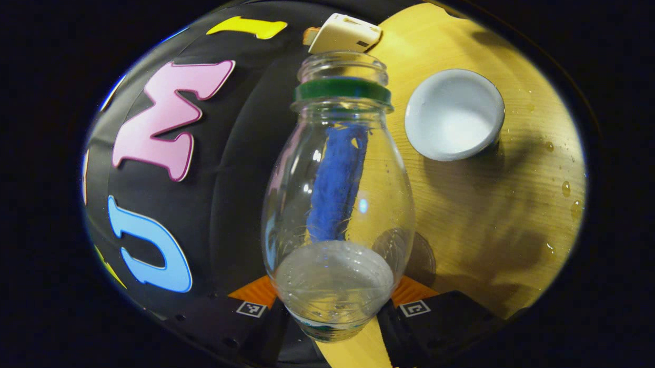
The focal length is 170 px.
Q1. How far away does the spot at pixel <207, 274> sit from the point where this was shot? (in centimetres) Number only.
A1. 29.7

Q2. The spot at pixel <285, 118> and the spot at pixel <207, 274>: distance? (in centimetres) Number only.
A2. 50.7

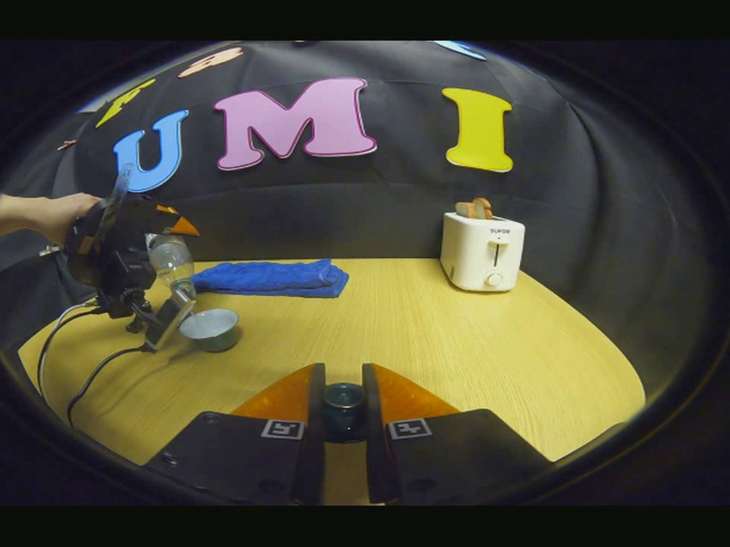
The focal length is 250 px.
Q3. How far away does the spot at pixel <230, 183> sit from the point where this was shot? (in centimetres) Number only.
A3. 49.6

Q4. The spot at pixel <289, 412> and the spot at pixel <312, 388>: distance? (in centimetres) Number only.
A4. 2.4

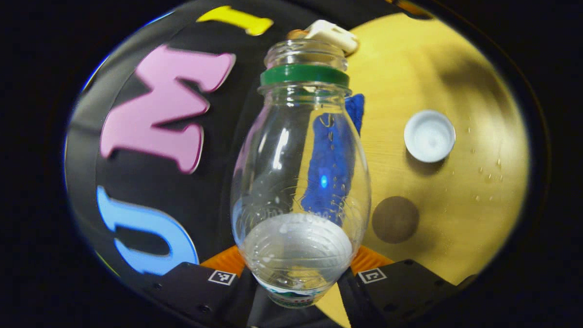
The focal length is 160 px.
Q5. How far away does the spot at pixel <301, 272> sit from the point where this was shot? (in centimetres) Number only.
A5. 5.6

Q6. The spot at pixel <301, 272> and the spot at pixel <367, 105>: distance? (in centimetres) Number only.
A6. 34.9

